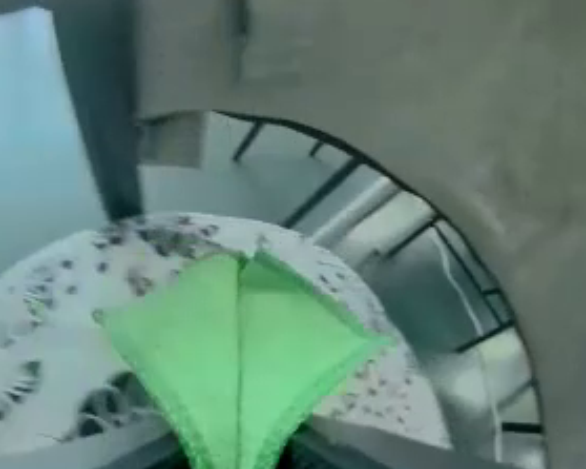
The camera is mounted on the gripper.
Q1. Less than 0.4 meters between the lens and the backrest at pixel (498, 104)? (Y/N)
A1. Y

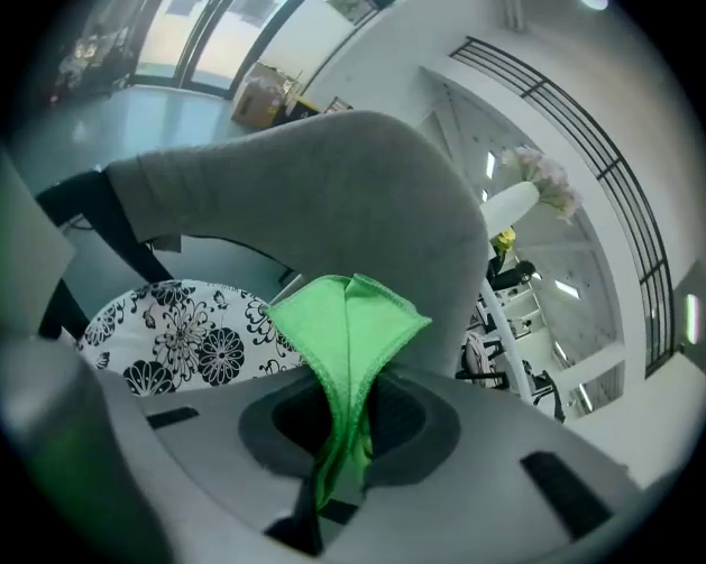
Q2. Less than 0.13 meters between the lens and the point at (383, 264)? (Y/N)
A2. N

